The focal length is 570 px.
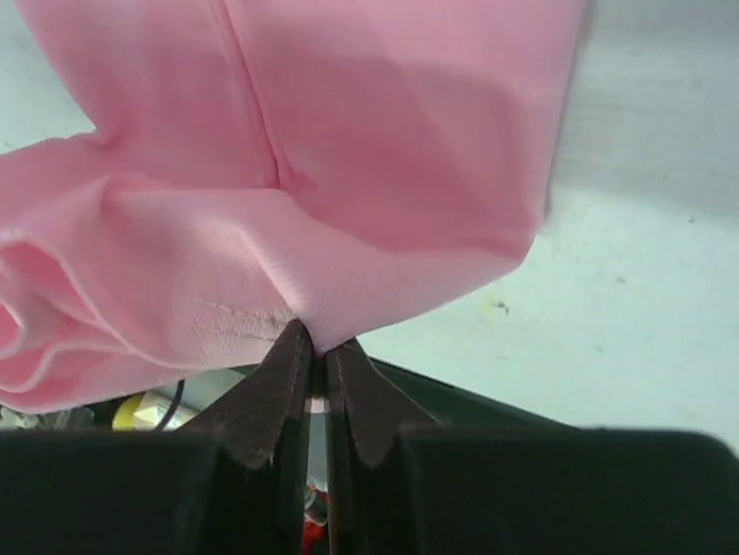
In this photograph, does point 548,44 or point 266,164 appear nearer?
point 548,44

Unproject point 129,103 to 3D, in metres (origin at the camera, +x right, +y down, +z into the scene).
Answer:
(-0.107, -0.078, 0.246)

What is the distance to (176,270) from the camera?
0.171m

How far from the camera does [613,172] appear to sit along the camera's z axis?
0.179 meters

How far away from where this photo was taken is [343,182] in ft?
0.755

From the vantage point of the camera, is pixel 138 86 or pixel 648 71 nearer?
pixel 648 71

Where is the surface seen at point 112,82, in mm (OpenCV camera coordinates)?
(-112, -85, 239)

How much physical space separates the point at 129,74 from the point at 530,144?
0.546ft

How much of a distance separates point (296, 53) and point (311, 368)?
0.375ft

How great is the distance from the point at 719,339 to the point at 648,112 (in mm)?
107

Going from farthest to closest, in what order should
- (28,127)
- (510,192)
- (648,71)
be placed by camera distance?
(28,127), (510,192), (648,71)

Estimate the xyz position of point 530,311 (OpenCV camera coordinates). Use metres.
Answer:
(0.071, 0.015, 0.260)

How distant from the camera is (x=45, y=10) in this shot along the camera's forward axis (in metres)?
0.221

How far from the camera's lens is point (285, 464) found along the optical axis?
69 mm

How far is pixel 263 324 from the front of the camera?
157mm

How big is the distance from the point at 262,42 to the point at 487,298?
0.483ft

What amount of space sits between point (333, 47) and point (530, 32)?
2.49 inches

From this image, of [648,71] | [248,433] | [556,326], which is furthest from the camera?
[556,326]

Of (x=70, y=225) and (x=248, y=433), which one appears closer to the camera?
(x=248, y=433)

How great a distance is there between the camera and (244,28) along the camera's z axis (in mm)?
189

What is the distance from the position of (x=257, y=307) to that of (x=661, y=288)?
14.6cm

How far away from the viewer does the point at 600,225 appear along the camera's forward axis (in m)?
0.199

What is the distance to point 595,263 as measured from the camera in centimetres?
21.6
